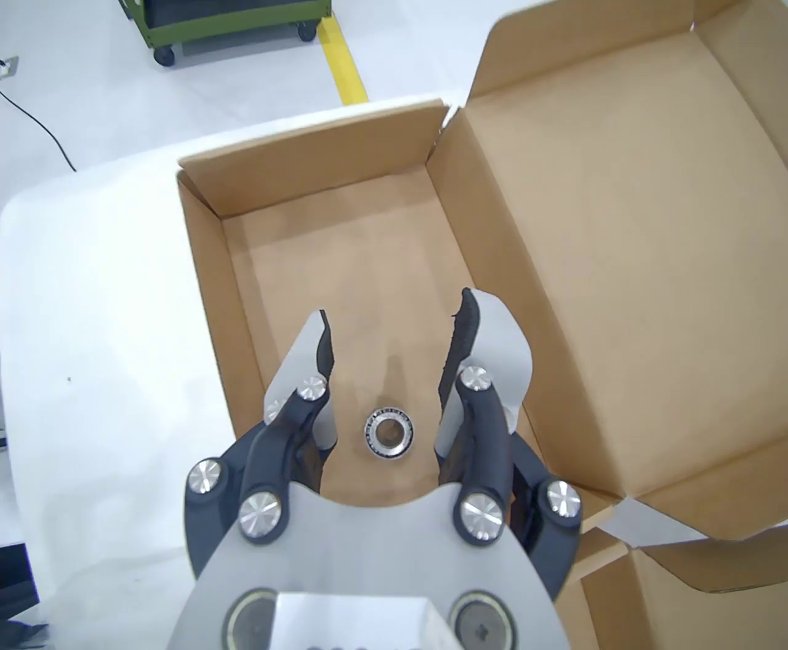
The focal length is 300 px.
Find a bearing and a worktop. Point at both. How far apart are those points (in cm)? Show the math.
Bearing: pixel (388, 434), depth ~ 22.3 cm
Worktop: pixel (92, 277), depth ~ 24.4 cm
Difference across the image ~ 28.7 cm
Depth difference = 24.4 - 22.3 = 2.1 cm
Distance = sqrt(difference across the image**2 + depth difference**2) = sqrt(28.7**2 + 2.1**2) = 28.8 cm
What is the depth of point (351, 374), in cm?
23.8
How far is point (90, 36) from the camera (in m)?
0.979
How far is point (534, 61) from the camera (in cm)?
19.5
